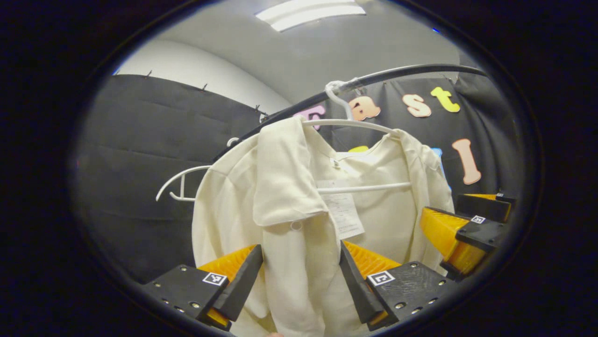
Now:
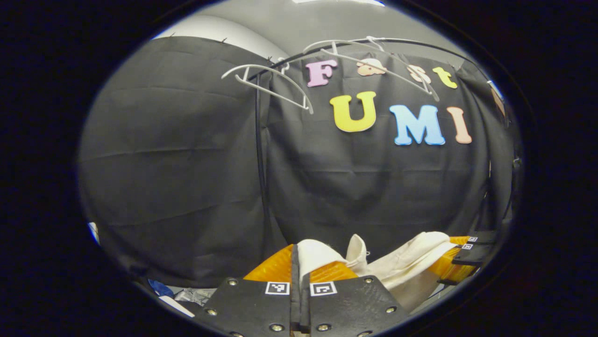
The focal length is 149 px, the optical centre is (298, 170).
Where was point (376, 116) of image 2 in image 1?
hidden
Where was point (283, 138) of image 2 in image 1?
hidden
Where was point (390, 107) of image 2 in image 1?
hidden
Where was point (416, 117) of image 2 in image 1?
hidden
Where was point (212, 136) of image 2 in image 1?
hidden
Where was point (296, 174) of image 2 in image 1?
hidden
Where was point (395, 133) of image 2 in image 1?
hidden
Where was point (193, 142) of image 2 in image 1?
[181, 212]
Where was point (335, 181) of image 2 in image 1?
hidden
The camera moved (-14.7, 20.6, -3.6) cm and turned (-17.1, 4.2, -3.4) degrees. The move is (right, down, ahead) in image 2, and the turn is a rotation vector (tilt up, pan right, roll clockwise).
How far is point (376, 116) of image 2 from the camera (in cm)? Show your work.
In image 1: hidden, so can't triangulate
Depth by eye ≈ 76.4 cm
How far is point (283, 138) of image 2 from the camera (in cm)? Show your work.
In image 1: hidden, so can't triangulate
Depth by eye ≈ 97.8 cm
